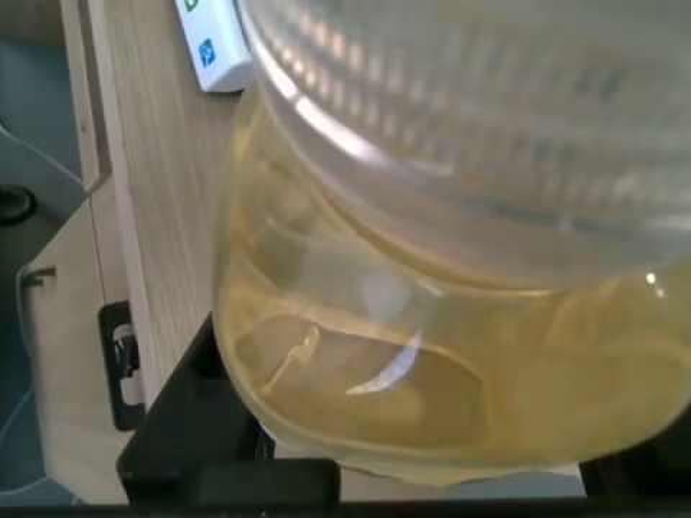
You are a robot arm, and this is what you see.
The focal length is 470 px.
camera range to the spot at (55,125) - 968 mm
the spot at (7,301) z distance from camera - 868 mm
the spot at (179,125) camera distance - 379 mm
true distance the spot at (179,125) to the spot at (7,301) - 703 mm
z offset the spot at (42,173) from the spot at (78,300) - 409 mm
